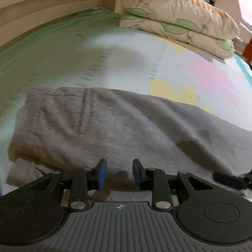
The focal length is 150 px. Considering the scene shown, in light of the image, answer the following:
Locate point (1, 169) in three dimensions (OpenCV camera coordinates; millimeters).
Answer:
(-204, 69, 164)

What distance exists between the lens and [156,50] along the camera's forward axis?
48.4 centimetres

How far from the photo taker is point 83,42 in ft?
1.47

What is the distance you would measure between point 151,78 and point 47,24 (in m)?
0.58

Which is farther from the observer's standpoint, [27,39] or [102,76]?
[27,39]

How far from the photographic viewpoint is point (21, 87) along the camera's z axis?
275 mm

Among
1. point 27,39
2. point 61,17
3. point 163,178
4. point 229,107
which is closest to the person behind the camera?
point 163,178

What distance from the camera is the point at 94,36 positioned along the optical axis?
498 millimetres

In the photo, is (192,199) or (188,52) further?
(188,52)

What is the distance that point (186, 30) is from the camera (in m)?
0.56

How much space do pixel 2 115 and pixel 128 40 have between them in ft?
1.64

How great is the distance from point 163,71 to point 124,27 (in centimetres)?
43.1

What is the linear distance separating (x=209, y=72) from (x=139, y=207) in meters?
0.57

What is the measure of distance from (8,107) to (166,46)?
0.60 meters

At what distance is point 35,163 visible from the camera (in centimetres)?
17.1

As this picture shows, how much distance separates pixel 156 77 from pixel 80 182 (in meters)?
0.35

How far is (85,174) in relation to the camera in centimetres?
9.1

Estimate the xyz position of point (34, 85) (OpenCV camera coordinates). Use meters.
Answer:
(-0.216, -0.099, 0.285)

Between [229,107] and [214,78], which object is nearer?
[229,107]

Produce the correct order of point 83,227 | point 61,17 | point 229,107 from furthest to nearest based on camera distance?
point 61,17 → point 229,107 → point 83,227

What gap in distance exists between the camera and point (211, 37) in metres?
0.55

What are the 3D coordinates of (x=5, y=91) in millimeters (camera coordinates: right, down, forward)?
(-296, -91, 260)

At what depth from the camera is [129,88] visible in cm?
31.9
